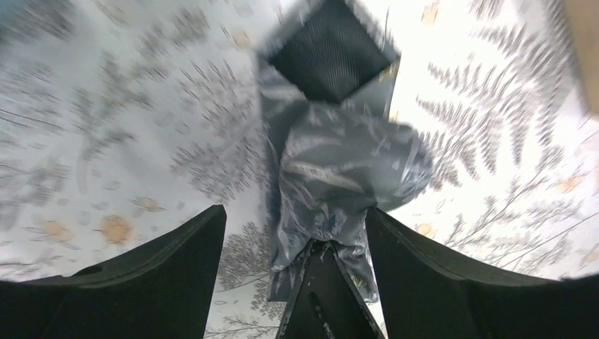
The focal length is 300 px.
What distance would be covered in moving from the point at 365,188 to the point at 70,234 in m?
0.191

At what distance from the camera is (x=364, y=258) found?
0.183 meters

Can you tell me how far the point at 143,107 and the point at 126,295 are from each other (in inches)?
5.47

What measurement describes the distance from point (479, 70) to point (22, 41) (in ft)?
0.847

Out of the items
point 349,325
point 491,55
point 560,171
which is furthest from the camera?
point 560,171

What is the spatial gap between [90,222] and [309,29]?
0.598ft

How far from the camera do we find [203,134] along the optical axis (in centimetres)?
18.3

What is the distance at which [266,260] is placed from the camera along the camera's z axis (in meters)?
0.217

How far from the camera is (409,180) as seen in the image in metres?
0.160

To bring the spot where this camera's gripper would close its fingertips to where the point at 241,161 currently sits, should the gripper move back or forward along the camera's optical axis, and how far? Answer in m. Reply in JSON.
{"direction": "forward", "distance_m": 0.042}

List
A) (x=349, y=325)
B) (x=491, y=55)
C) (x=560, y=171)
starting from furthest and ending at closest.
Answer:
(x=560, y=171)
(x=491, y=55)
(x=349, y=325)

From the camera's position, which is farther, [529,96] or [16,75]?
[529,96]

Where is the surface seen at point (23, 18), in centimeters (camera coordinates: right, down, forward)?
(-14.2, -7.9, 15.5)

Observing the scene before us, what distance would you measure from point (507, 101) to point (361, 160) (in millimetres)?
117

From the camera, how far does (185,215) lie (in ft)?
0.656

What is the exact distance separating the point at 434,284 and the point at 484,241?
0.624ft

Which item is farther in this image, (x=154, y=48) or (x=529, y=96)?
(x=529, y=96)

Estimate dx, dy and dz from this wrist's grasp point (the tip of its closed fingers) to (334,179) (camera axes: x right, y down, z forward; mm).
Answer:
(19, -15, 7)

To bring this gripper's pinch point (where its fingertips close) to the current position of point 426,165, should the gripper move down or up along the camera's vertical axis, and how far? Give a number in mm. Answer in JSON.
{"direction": "up", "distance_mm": 23}

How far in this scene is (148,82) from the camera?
17.0cm

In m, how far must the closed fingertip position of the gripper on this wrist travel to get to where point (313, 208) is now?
0.016

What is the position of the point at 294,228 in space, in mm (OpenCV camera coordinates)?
(-4, 32, 174)

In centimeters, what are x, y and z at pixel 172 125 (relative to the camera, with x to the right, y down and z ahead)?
(-7.7, -2.8, 18.0)

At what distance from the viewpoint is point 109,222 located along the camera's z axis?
0.197 m

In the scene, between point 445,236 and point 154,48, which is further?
point 445,236

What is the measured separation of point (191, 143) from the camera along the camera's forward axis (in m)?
0.184

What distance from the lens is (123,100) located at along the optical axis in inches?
6.78
